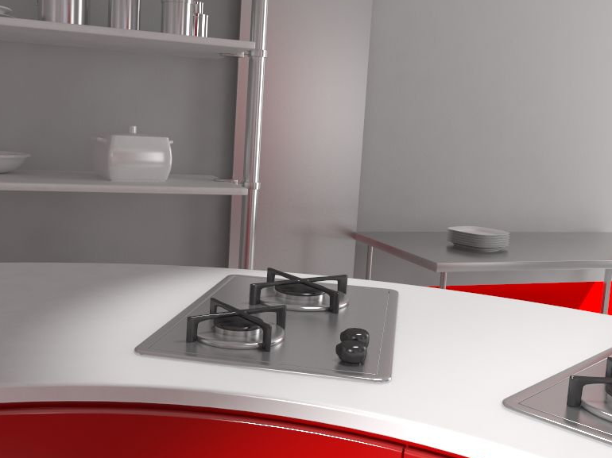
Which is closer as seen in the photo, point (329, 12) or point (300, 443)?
point (300, 443)

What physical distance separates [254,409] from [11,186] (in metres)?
1.74

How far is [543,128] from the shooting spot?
3618mm

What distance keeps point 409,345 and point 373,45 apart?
2.49 m

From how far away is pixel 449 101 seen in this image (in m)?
3.39

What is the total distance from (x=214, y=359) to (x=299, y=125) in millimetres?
2331

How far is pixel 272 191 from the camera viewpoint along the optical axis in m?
3.06

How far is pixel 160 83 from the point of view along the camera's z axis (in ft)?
9.45

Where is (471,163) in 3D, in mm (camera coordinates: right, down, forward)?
(818, -323, 3495)

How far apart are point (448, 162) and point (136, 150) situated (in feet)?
5.33

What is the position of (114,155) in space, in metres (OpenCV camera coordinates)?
(-0.66, -0.26, 2.42)

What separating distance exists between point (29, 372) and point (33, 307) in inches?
10.3

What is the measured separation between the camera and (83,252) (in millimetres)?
2878

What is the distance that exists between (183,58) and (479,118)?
149cm

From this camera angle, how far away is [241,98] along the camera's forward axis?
116 inches

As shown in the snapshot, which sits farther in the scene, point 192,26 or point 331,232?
point 331,232

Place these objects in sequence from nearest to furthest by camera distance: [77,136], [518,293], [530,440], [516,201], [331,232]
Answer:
[530,440], [77,136], [331,232], [516,201], [518,293]

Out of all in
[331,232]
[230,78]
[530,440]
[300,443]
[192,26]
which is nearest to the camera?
[530,440]

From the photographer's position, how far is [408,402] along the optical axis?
0.73 meters

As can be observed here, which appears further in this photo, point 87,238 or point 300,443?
point 87,238

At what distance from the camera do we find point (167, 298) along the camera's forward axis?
42.7 inches

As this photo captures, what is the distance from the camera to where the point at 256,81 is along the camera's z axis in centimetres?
268

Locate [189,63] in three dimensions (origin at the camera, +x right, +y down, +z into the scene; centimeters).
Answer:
(-49, -69, 291)
